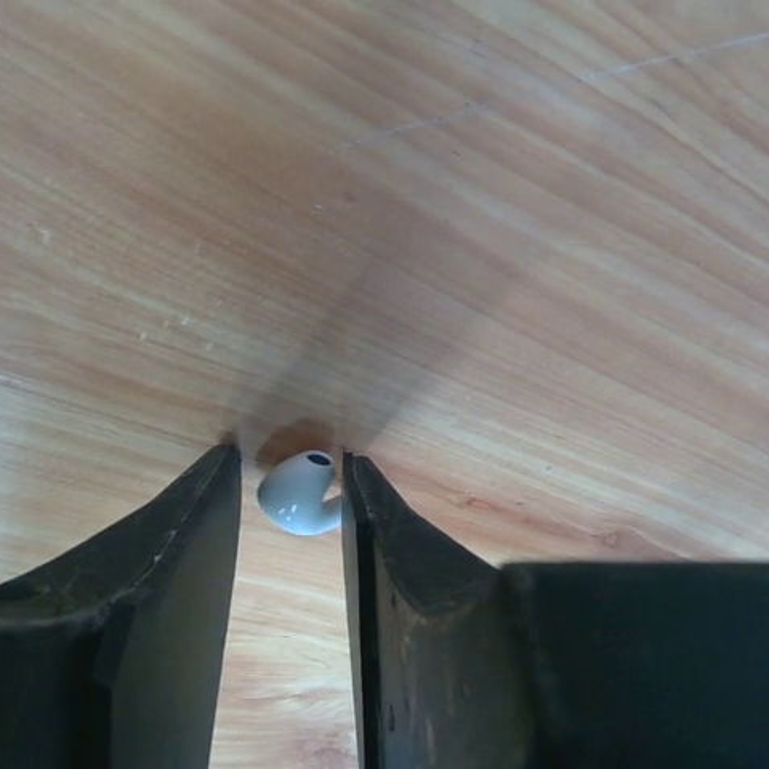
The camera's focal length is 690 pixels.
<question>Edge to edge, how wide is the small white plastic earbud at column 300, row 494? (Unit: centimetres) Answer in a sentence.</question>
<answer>The small white plastic earbud at column 300, row 494 measures 1.6 centimetres across.</answer>
